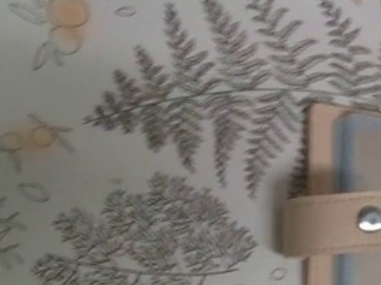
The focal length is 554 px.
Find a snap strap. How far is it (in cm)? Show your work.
Pixel: (346, 223)
Opposite edges: (339, 193), (343, 252)
Size in the image = sqrt((343 - 339)**2 + (252 - 193)**2) = 59 px
Actual size ~ 2.1 cm
Distance from the camera = focal length * actual size / size in the image = 554 * 2.1 / 59 = 19.7 cm
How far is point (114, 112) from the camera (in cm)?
18.6
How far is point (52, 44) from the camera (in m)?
0.179
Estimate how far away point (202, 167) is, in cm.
19.8
